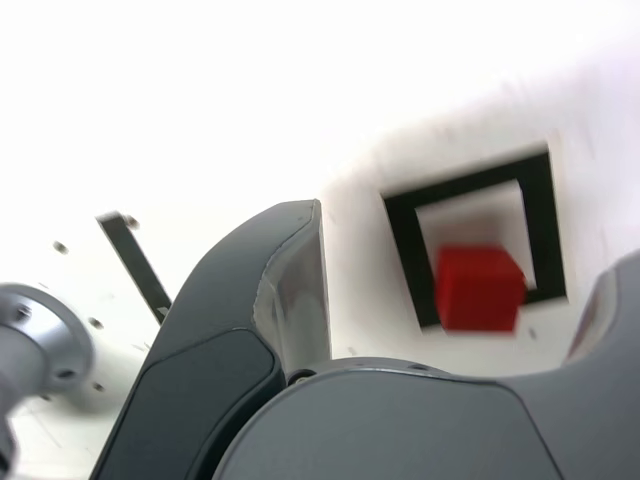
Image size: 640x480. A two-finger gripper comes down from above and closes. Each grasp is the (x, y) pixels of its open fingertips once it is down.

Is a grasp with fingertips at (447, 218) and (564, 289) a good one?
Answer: No

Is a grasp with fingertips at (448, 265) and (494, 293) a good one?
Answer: No

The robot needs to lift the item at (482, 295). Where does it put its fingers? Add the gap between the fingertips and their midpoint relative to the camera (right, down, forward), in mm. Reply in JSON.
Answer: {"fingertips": [[413, 243], [526, 314]], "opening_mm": 89, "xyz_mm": [97, 25, 245]}

